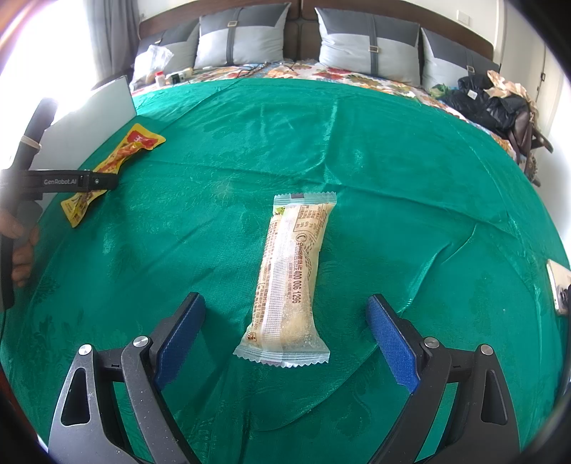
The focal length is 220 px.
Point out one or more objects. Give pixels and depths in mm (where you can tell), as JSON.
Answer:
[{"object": "clear-wrapped pastry bar", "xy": [289, 282]}, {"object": "green patterned cloth", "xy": [374, 171], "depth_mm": 187}]

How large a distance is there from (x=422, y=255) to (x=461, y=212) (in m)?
0.084

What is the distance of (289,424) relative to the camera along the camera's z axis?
7.7 cm

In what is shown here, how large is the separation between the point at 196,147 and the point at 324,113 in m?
0.178

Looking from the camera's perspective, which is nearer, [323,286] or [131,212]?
[323,286]

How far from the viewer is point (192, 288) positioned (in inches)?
4.78

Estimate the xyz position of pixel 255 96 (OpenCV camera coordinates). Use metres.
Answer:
(-0.048, -0.243, 0.322)

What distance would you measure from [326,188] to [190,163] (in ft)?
0.451

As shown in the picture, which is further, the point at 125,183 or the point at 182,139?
the point at 182,139

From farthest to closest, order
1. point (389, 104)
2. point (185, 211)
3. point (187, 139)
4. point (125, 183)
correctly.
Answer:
1. point (389, 104)
2. point (187, 139)
3. point (125, 183)
4. point (185, 211)

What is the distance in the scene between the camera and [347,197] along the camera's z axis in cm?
16.5

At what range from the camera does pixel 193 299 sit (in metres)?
0.102

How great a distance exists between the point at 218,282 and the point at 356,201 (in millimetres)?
116

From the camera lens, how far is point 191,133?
0.243m

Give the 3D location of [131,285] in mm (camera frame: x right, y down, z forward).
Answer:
(-103, 33, 121)

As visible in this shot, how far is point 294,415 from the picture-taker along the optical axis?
8.0 centimetres

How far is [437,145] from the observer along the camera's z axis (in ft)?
0.770

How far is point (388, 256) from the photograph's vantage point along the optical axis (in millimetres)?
133
